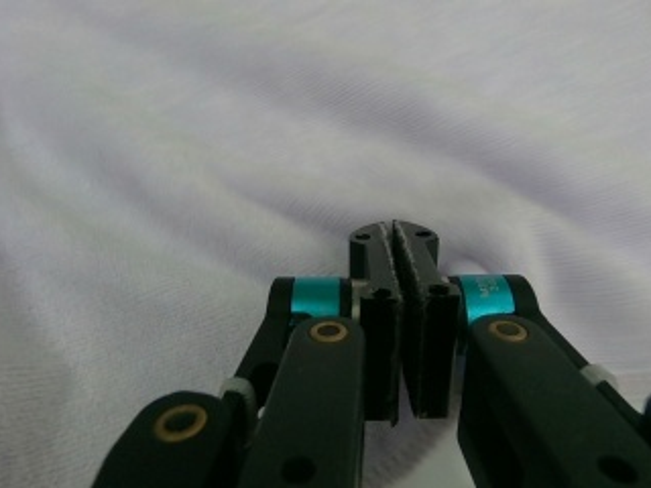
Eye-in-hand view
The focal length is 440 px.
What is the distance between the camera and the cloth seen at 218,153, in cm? 16.3 cm
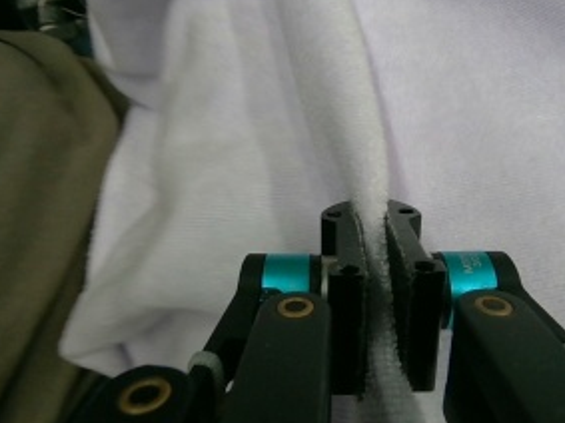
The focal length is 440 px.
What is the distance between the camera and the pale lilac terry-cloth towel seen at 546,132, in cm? 14.4 cm
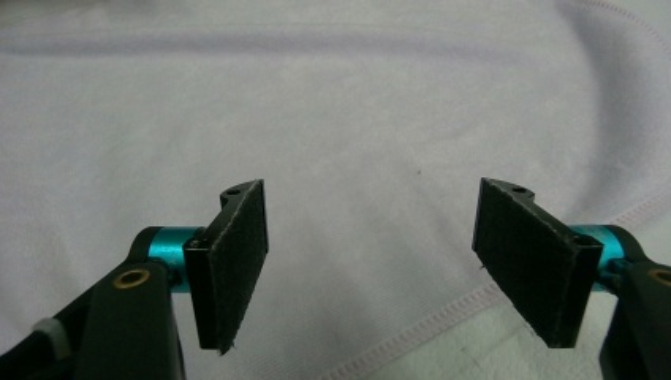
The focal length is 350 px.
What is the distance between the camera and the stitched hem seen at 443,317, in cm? 12.8 cm
